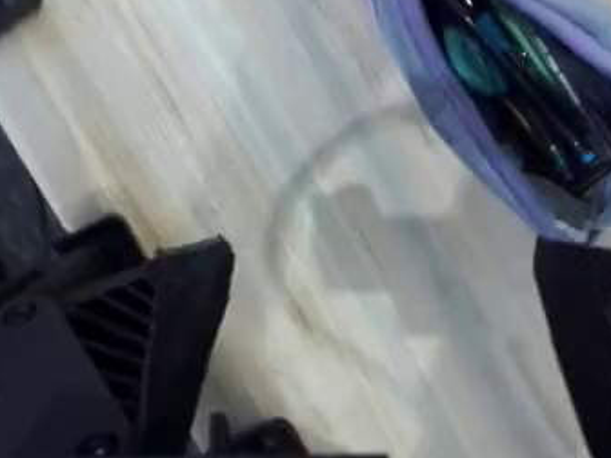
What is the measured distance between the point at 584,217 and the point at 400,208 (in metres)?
0.111

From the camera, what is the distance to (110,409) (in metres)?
0.124

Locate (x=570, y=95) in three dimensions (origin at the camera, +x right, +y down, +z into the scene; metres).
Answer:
(0.136, -0.069, 0.330)

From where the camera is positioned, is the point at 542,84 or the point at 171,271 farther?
the point at 542,84

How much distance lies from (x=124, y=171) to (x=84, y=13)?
98mm

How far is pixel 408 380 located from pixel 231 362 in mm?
117

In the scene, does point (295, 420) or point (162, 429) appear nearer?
point (162, 429)

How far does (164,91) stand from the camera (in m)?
0.417

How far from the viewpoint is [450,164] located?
38.5cm

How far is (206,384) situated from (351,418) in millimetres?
101

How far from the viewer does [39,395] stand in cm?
12.9

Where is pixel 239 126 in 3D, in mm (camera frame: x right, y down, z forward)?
(-40, -63, 411)

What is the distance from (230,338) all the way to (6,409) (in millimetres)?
324

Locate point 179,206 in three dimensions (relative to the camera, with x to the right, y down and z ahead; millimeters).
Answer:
(-79, -15, 433)

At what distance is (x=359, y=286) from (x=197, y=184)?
120mm

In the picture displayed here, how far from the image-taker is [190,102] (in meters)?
0.414

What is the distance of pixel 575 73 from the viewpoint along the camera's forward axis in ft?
1.074

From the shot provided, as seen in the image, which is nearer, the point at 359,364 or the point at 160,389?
the point at 160,389

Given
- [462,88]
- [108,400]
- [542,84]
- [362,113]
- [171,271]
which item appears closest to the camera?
[108,400]

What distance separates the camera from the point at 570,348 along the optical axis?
0.148 meters

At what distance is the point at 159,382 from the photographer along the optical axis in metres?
0.139

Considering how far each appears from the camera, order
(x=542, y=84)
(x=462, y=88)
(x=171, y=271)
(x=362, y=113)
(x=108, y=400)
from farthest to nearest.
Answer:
(x=362, y=113) > (x=542, y=84) > (x=462, y=88) > (x=171, y=271) > (x=108, y=400)

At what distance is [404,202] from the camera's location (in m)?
0.397
